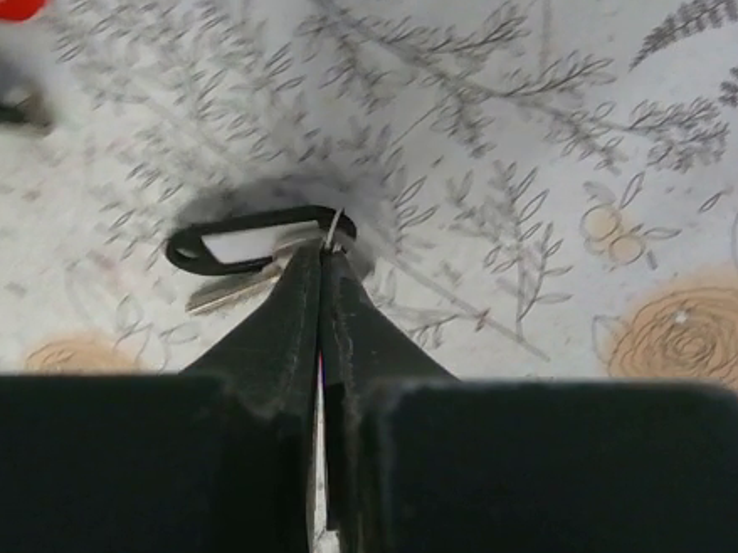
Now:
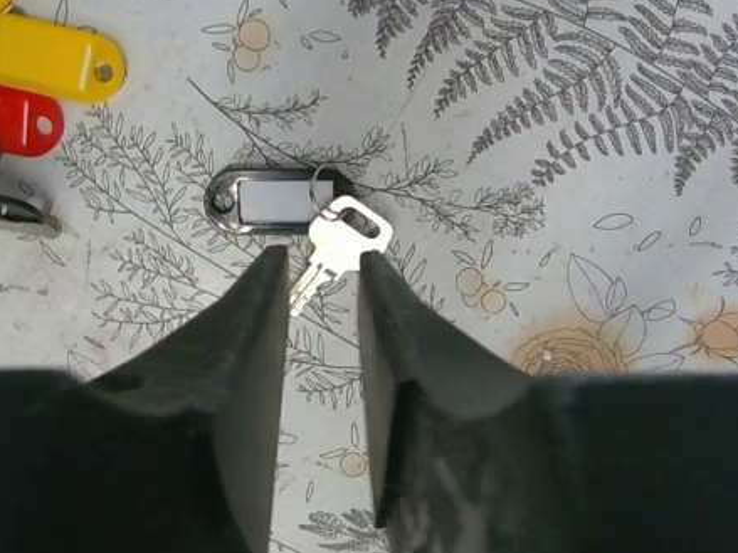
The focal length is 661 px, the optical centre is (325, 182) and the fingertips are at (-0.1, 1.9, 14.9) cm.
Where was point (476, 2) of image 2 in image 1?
out of view
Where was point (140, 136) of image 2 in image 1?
out of view
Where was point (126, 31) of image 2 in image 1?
out of view
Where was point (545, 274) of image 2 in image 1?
[704, 221]
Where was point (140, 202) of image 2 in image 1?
[158, 88]
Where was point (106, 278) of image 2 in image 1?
[114, 184]
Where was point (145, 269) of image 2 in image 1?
[165, 177]
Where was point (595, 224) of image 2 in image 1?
out of view
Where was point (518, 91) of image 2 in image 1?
out of view
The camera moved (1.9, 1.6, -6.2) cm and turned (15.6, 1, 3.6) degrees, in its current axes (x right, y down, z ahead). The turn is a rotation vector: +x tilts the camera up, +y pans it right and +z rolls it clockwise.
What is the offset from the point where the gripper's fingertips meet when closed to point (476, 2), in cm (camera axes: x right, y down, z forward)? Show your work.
Same point in image 1: out of view, so can't triangulate
Depth ~ 19.9 cm
Right of the camera = (x - centre x) * depth / focal length = (476 - 325) * 19.9 / 661 = 4.5 cm
Down from the camera = (y - centre y) * depth / focal length = (2 - 182) * 19.9 / 661 = -5.4 cm
Offset = (right, down, depth) - fingertips = (4.5, -5.4, 19.9) - (-0.1, 1.9, 14.9) = (4.6, -7.3, 5.0) cm
Between the fingers? no
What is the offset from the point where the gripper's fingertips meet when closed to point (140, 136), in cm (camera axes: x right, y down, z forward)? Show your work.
Same point in image 1: out of view, so can't triangulate
Depth ~ 21.0 cm
Right of the camera = (x - centre x) * depth / focal length = (140 - 325) * 21.0 / 661 = -5.9 cm
Down from the camera = (y - centre y) * depth / focal length = (136 - 182) * 21.0 / 661 = -1.5 cm
Offset = (right, down, depth) - fingertips = (-5.9, -1.5, 21.0) - (-0.1, 1.9, 14.9) = (-5.8, -3.4, 6.1) cm
Between the fingers? no
